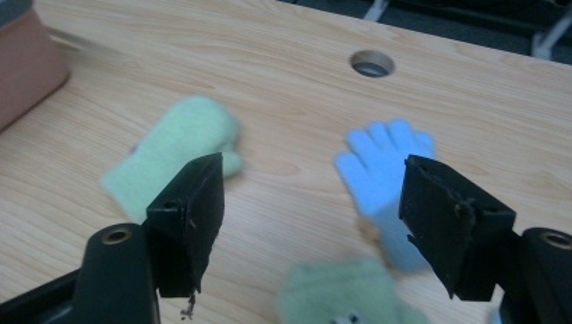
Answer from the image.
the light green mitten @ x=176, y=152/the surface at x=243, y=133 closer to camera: The light green mitten @ x=176, y=152
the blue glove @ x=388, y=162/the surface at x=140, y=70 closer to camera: The blue glove @ x=388, y=162
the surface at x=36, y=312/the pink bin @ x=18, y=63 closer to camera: The surface at x=36, y=312
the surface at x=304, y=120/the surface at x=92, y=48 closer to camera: The surface at x=304, y=120
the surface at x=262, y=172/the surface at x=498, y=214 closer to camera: The surface at x=498, y=214
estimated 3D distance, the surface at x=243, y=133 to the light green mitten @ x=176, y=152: 0.064 m
